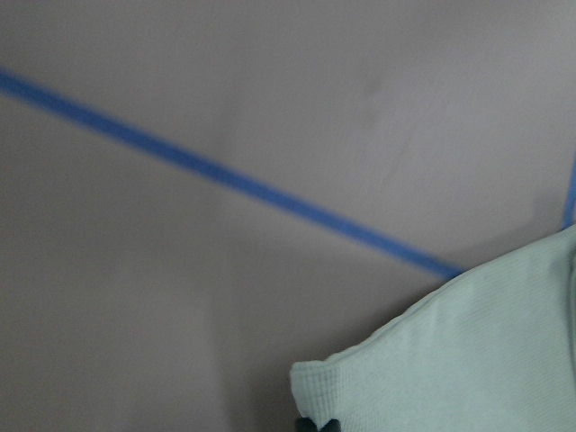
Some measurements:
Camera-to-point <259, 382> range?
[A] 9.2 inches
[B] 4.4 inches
[A] 9.2 inches
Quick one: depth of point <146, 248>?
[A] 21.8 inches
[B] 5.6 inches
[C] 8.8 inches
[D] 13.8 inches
[C] 8.8 inches
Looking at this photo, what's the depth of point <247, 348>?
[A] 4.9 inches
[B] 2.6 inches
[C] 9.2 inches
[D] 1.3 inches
[C] 9.2 inches
